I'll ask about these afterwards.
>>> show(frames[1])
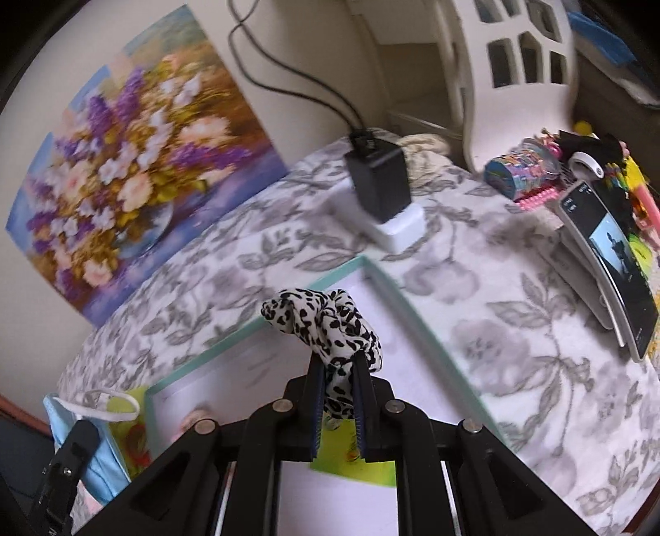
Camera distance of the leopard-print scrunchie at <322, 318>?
Approximately 12.1cm.
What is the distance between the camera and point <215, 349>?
Roughly 22.3cm.
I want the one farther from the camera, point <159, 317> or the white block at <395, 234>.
Point <159, 317> is further away.
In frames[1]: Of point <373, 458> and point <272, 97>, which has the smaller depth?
Looks like point <373, 458>.
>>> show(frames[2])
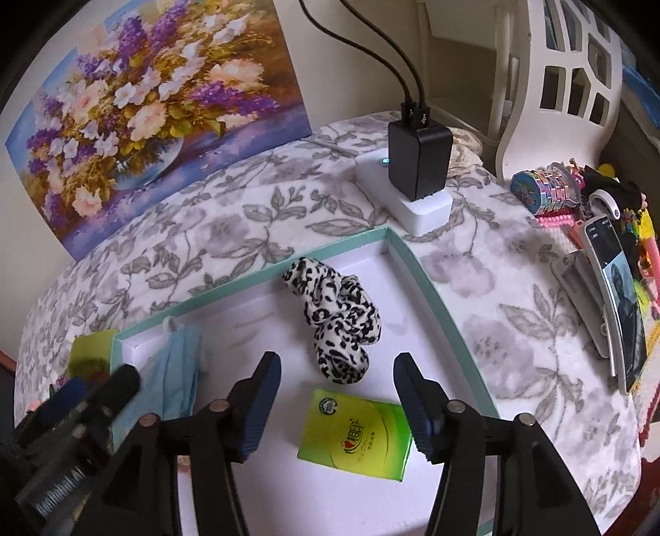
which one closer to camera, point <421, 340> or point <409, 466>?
Point <409, 466> is closer.
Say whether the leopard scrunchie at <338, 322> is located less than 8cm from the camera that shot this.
No
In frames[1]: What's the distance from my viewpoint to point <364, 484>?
I'd say 14.2cm.
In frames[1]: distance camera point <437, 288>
Close to 20.8cm.
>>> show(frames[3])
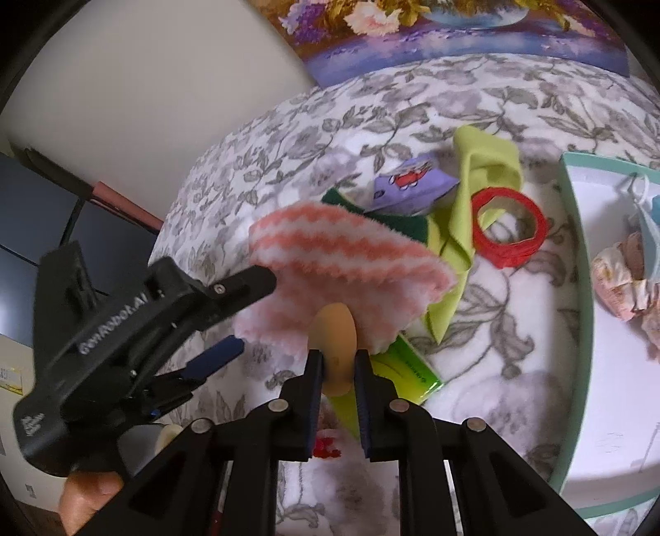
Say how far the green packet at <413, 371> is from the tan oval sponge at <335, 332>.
It comes to 5.3cm.
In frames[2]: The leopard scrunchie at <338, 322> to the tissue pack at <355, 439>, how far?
I get 6.9cm.
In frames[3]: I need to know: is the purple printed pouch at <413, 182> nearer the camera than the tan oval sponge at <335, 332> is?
No
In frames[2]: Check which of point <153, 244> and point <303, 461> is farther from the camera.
Point <153, 244> is further away.
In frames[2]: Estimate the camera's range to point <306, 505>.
Depth: 12.6cm.
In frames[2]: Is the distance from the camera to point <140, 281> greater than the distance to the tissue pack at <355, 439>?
Yes
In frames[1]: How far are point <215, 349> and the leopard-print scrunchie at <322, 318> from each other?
15.6cm or so.
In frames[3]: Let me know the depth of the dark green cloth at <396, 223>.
Around 14.6cm.
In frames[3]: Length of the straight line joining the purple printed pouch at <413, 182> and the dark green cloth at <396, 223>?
They're about 3.0cm apart.
